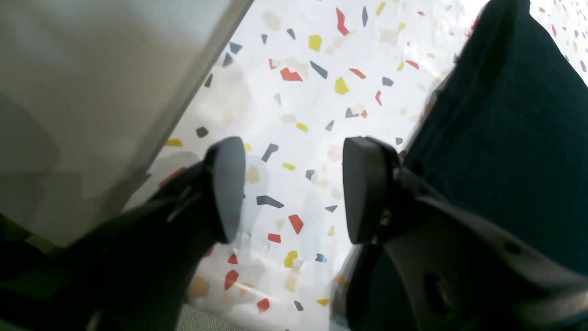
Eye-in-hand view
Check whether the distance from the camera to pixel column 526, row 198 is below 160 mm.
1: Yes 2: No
2
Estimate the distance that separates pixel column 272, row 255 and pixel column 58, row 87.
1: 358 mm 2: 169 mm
2
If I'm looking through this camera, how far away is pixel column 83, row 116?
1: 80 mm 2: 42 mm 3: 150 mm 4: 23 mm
3
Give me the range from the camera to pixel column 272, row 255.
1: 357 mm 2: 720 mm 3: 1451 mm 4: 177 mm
4
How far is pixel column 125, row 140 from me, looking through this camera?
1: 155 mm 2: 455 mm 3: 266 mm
1
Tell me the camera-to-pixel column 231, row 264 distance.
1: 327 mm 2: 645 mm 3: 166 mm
3
